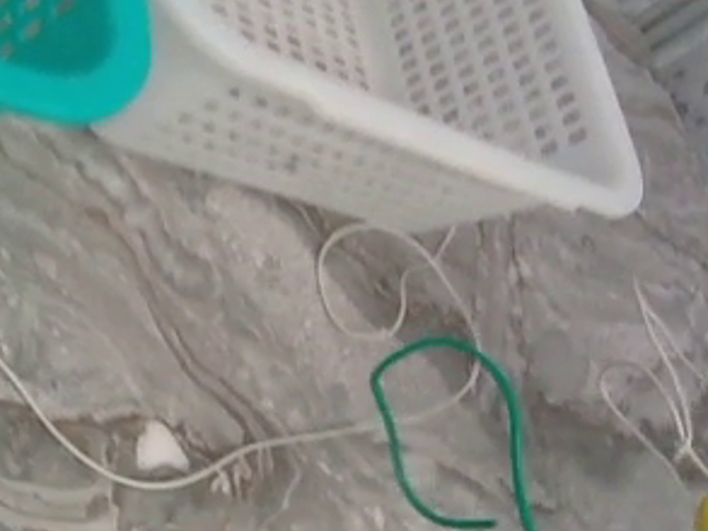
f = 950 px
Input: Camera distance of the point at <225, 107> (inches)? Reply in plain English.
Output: The camera is 12.8 inches from the point at <225, 107>.
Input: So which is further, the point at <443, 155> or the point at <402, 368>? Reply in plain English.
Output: Probably the point at <402, 368>.
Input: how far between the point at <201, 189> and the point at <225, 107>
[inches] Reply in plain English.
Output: It's about 3.1 inches.
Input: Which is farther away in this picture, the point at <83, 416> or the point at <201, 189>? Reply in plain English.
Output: The point at <201, 189> is the farther one.
